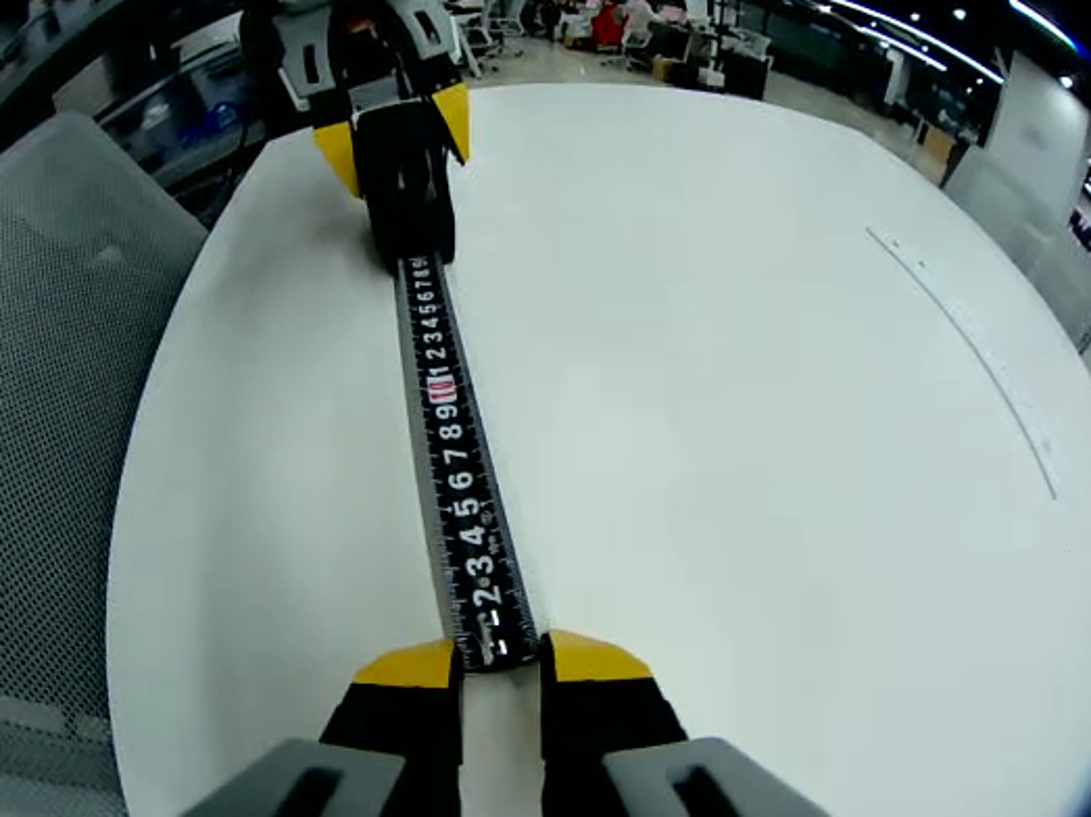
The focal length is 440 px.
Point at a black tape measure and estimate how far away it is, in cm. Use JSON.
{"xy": [495, 636], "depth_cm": 11.2}
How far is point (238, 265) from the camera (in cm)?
25.7
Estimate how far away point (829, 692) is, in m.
0.10
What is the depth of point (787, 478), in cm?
15.3
